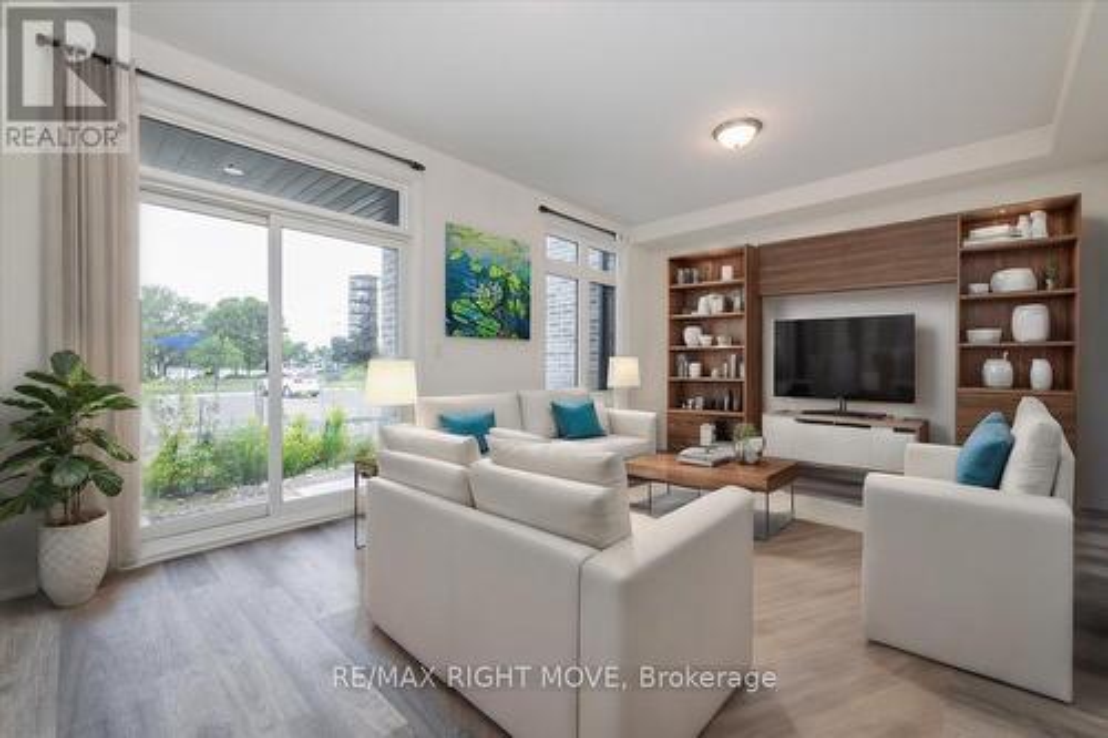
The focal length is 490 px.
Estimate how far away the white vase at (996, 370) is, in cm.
400.4
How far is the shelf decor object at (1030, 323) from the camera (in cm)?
384.4
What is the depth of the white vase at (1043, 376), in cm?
381.2
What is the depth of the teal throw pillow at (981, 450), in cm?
197.0
